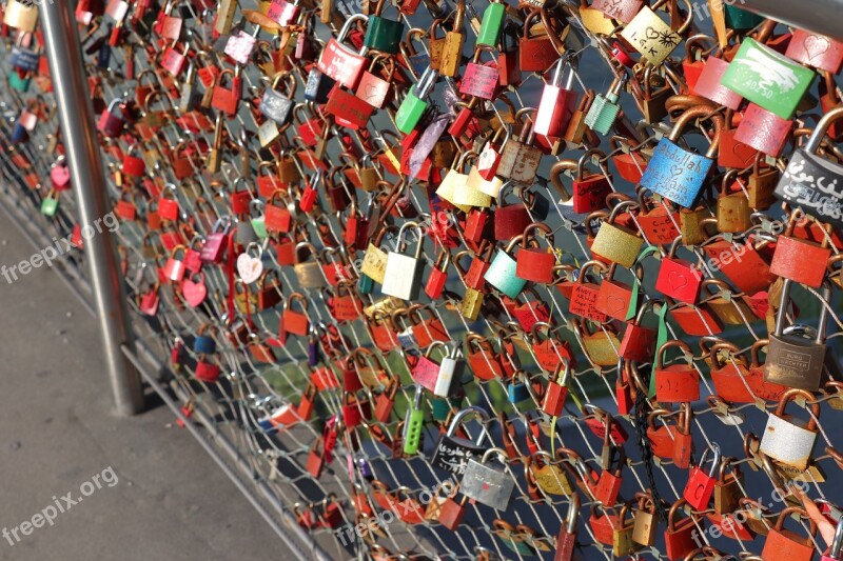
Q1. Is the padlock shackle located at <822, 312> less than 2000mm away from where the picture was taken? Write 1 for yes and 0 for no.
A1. 1

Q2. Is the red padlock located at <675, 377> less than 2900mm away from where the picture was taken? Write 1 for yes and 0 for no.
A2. 1

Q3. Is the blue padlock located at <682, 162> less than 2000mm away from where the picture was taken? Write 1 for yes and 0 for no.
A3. 1

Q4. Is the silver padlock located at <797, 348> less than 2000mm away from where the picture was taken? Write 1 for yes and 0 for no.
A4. 1

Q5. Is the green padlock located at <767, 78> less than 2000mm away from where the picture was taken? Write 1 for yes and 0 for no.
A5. 1

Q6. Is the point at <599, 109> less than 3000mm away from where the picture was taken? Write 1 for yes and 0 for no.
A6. 1

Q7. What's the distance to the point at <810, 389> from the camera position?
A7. 1097mm.

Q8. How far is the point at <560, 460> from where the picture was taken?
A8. 1425mm.

